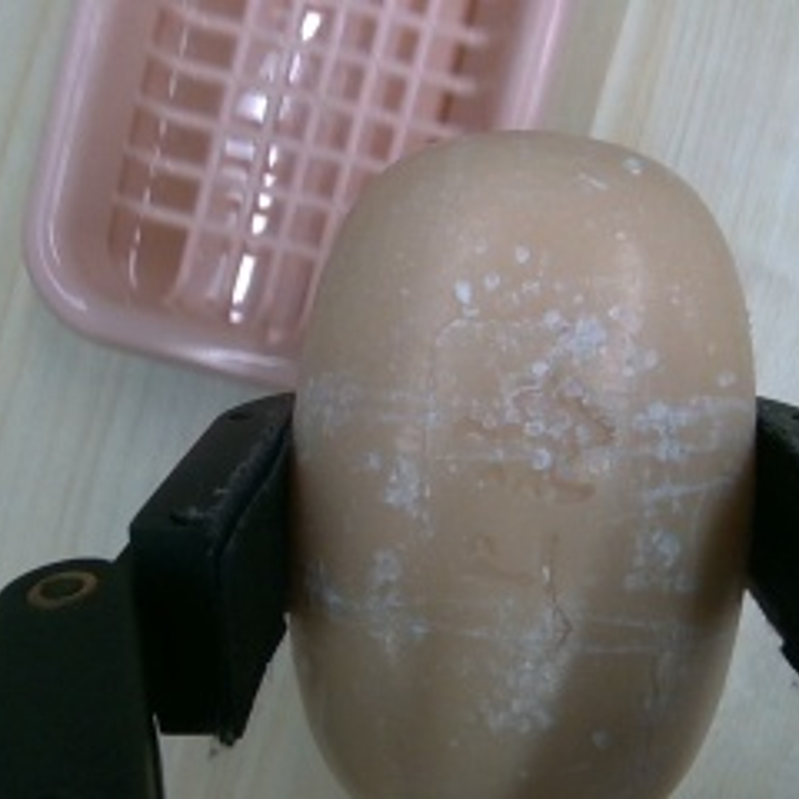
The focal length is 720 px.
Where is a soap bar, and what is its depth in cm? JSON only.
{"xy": [524, 417], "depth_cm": 7.2}
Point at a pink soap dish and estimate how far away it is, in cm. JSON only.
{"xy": [241, 104], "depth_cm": 15.3}
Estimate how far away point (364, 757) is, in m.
0.078
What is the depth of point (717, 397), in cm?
7.7
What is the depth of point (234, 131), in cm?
15.4
